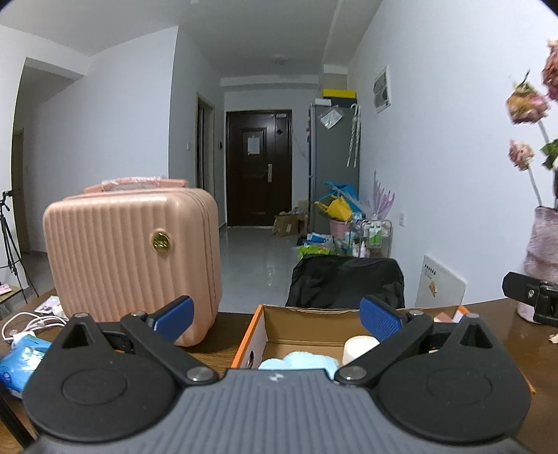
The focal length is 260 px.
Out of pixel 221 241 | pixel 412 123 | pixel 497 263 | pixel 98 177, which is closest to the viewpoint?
pixel 497 263

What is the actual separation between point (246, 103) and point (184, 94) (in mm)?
1914

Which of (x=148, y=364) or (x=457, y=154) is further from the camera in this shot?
(x=457, y=154)

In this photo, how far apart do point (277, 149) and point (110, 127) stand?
9.483ft

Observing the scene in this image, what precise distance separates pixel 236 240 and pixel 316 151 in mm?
1837

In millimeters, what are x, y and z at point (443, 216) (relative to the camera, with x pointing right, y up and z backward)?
(841, 89, -1134)

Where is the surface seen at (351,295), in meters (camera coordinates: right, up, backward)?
(0.328, -0.275, -1.109)

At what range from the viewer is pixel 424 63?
1091mm

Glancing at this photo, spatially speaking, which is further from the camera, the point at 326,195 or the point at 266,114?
the point at 266,114

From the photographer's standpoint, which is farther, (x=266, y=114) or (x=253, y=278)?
(x=266, y=114)

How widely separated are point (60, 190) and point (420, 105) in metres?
3.822

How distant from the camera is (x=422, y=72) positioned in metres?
1.143

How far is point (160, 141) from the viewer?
2.329 metres

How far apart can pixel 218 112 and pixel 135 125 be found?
1968mm

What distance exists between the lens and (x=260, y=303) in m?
2.116

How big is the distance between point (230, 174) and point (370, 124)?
2895 millimetres

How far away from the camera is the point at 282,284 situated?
8.122 ft

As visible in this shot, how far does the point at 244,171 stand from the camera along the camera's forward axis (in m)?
4.570

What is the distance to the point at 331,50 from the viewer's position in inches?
103.33

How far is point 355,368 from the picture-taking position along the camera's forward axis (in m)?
0.061

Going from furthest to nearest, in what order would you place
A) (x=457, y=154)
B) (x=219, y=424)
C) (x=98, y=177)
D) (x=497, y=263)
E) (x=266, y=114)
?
(x=266, y=114), (x=98, y=177), (x=457, y=154), (x=497, y=263), (x=219, y=424)

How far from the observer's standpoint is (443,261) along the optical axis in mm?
1126

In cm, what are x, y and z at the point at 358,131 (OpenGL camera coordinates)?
(89.9, 113.8, -265.6)
